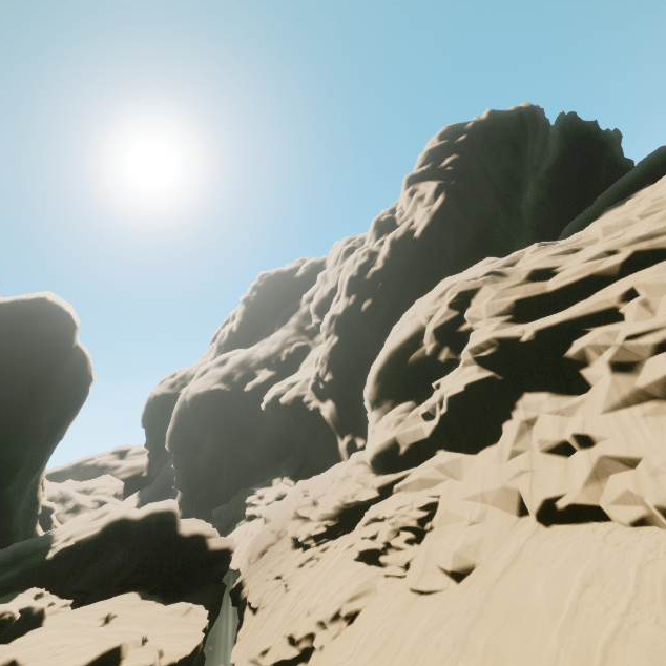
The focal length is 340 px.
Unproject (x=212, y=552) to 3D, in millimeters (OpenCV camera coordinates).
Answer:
(-7905, 14395, 22070)

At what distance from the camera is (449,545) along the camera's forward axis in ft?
39.6

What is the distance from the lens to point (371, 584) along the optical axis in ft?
45.6

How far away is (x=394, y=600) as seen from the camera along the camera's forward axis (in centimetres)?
1241

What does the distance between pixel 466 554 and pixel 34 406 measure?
3623 cm

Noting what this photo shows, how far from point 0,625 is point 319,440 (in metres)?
34.6

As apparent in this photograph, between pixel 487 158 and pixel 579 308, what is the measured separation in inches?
1380

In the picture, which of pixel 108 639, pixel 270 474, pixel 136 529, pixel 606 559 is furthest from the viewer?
pixel 270 474

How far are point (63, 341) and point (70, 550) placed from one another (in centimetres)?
1900

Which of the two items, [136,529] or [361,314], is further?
[361,314]

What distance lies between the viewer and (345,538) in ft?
62.8

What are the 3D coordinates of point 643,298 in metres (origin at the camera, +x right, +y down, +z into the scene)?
(10.45, -1.14, 11.32)

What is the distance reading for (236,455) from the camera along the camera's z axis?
59.5 metres

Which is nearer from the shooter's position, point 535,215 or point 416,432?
point 416,432

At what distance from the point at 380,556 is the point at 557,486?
8.49 metres

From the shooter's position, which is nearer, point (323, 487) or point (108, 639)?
point (108, 639)

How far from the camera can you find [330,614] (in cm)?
1301

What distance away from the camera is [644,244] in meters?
13.0

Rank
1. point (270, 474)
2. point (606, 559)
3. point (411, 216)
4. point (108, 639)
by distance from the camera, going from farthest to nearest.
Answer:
point (270, 474)
point (411, 216)
point (108, 639)
point (606, 559)

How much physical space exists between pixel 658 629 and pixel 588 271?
12.3 metres

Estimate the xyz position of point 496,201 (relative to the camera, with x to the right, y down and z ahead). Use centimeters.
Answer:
(1891, -1525, 3895)

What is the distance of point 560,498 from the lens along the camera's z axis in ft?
34.0

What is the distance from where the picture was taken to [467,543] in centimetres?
1174
